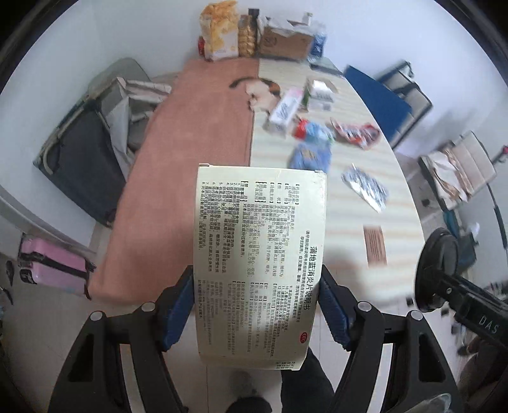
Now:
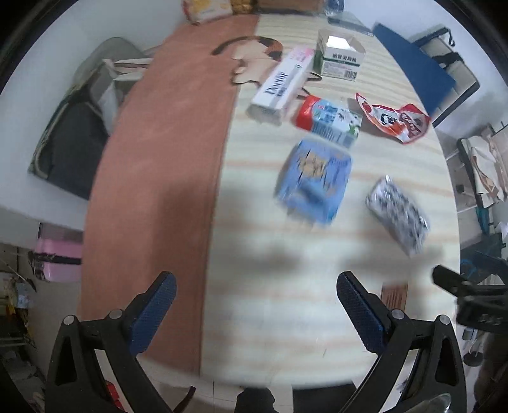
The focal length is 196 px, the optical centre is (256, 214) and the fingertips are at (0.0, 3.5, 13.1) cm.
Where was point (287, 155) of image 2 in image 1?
[291, 152]
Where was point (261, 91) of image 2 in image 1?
[274, 114]
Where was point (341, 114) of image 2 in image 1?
[323, 130]
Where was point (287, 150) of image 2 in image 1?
[290, 149]
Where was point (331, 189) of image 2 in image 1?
[322, 166]
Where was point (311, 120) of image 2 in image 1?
[305, 133]
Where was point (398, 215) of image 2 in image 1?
[365, 187]
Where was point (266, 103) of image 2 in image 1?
[278, 122]
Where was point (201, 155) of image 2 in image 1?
[234, 152]
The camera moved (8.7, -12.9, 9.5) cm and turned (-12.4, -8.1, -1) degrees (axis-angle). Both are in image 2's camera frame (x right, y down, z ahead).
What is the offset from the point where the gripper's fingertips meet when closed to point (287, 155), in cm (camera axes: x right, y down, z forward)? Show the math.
In image 1: (291, 152)
Lens distortion: too large to triangulate
Depth ~ 24.4 cm
Right of the camera ~ 4.0 cm
Down from the camera ~ -7.7 cm
From the fingertips = (right, down, depth) - fingertips = (4.0, -7.7, 24.4) - (0.0, 3.5, 13.1) = (4.0, -11.2, 11.3) cm
Would the fingertips close on that exact spot? no
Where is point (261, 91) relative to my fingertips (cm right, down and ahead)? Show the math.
In image 1: (274, 114)
Lens distortion: significant, but it mostly cancels in the depth
With the camera's turn undone = (274, 114) rotated by (12.4, 8.1, 1) degrees = (310, 50)
Parallax in x = 310 - 261 = 49 px
Pixels from centre = 310 - 256 = 54 px
Depth = (focal length * move right - pixels from centre * move ahead) / parallax = (196 * 8.7 - 54 * 9.5) / 49 = (1705.2 - 513) / 49 = 1192.2 / 49 = 24.3 cm
Right of the camera ~ 0.7 cm
Down from the camera ~ -18.0 cm
From the fingertips = (right, down, depth) - fingertips = (0.7, -18.0, 24.3) - (0.0, 3.5, 13.1) = (0.7, -21.5, 11.2) cm
Would the fingertips close on that exact spot? no
